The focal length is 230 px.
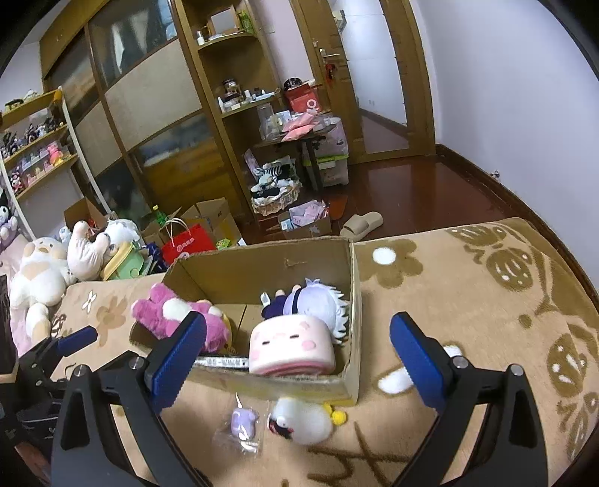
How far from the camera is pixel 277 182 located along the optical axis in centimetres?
124.5

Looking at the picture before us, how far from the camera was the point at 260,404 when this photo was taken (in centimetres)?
21.8

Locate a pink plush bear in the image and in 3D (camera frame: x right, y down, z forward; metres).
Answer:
(169,313), at (-0.143, 0.071, 0.220)

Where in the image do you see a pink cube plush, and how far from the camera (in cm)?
(290,348), 17.8 cm

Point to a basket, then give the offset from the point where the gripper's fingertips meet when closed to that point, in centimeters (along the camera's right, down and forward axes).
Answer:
[275,195], offset (-12.2, -32.0, 107.1)

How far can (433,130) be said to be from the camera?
1518mm

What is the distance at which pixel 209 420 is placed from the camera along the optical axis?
0.686 ft

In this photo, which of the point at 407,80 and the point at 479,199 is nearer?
the point at 479,199

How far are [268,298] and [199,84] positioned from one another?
3.896 ft

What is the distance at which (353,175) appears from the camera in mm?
1660

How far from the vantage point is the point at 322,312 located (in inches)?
9.41

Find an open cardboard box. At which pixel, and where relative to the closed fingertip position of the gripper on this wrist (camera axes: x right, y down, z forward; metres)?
[258,268], offset (-0.050, -0.012, 0.153)

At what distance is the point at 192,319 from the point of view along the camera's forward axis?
9.6cm

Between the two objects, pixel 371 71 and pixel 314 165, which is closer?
pixel 314 165

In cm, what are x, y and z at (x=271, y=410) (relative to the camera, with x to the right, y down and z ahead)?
(-3.0, 17.9, 21.0)

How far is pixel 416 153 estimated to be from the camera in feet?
5.492

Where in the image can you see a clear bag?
(243, 422)

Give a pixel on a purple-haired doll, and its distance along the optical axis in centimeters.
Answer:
[315, 304], 24.6 centimeters

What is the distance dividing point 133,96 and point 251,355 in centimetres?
153.8

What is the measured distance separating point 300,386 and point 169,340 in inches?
4.11

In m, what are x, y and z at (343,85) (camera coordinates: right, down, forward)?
(0.329, -1.205, 1.375)

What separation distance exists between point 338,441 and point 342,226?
1.078 m
